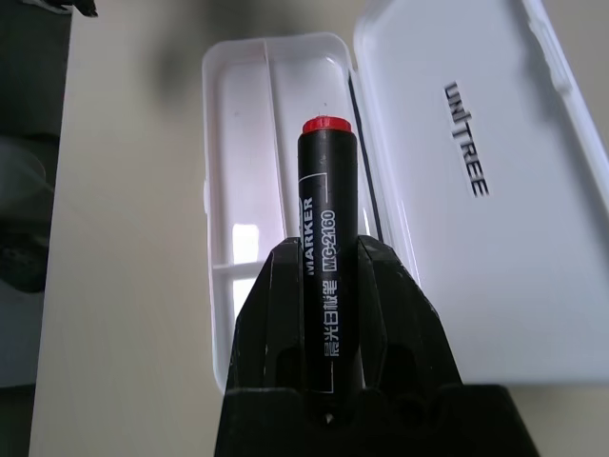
Between the marker at (322, 218) and the spot at (470, 341), the greater distance from the camera belongs to the spot at (470, 341).
From the lens, the spot at (236, 303) is about 180 mm away.
Along the camera's viewing axis, the spot at (265, 368) is 76 mm out.
Along the camera's viewing axis, the spot at (372, 229) is 187 mm out.
The distance from the camera to the spot at (96, 69) is 228 mm.
